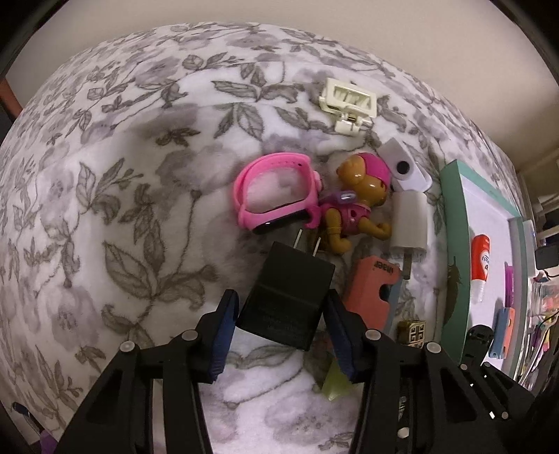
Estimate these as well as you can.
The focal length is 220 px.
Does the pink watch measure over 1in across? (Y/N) Y
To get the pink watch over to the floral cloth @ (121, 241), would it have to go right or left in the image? left
